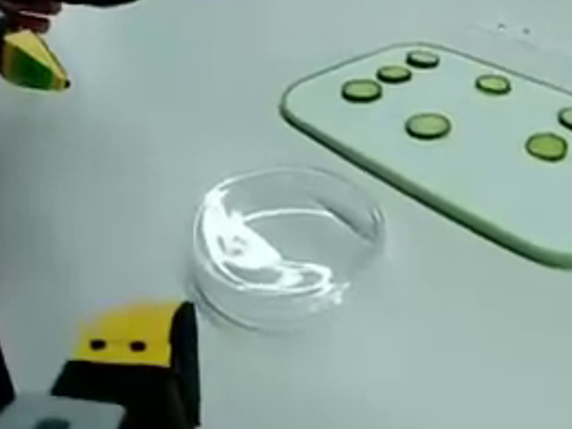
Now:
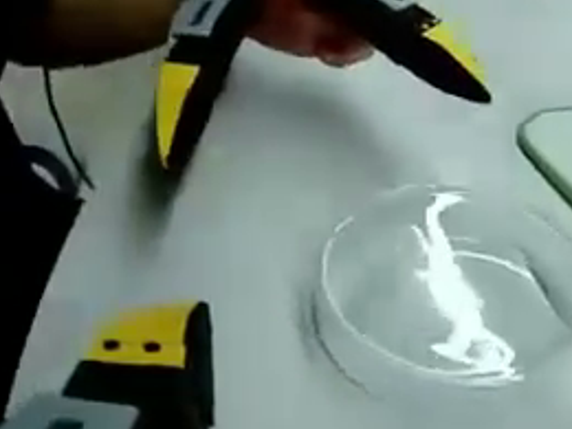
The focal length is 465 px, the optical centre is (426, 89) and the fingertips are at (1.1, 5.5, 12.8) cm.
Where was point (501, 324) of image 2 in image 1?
[321, 255]
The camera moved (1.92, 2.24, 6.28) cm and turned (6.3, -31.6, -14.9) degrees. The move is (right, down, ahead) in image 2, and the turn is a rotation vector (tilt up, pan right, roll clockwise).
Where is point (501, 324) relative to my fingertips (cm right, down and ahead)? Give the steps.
In image 1: (321, 255)
Lens distortion: too large to triangulate
Estimated depth ≈ 16.0 cm
Right of the camera ≈ 2.9 cm
Down from the camera ≈ 9.0 cm
Offset = (right, down, depth) - fingertips = (2.9, 9.0, 16.0) - (1.1, 5.5, 12.8) = (1.8, 3.5, 3.2) cm
Between the fingers? no
